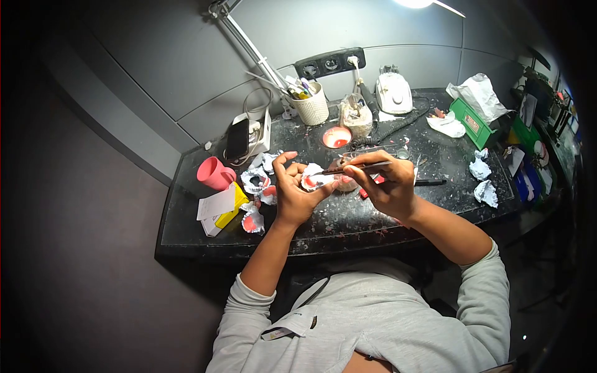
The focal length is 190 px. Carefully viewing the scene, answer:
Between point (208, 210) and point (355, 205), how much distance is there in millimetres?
402

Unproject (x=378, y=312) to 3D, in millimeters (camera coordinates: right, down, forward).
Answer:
(139, 195, 255)

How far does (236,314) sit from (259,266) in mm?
121

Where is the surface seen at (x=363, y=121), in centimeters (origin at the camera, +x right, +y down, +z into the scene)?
(16.7, -18.5, 42.4)

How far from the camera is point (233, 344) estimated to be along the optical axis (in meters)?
0.25

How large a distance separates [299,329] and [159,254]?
2.130ft

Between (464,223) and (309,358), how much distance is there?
33.7 centimetres

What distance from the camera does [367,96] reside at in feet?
1.58

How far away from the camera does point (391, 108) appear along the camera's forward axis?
462 mm

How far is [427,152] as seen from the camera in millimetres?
394

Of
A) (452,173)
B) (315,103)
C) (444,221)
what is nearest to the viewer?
(444,221)

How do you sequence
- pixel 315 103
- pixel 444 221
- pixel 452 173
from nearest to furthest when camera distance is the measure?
pixel 444 221
pixel 452 173
pixel 315 103

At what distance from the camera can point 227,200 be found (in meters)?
0.51

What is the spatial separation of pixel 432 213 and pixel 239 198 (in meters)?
0.45

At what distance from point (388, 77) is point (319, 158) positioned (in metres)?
0.34

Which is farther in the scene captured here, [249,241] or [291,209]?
[249,241]

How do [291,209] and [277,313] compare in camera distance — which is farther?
[277,313]

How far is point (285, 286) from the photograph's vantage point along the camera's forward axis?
0.46 metres

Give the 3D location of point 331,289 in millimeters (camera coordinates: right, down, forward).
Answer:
(74, 191, 354)

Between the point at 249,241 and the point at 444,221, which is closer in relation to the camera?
the point at 444,221

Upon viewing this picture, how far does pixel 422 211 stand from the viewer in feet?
0.86

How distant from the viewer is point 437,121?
38.6cm

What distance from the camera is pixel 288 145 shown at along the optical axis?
0.56m
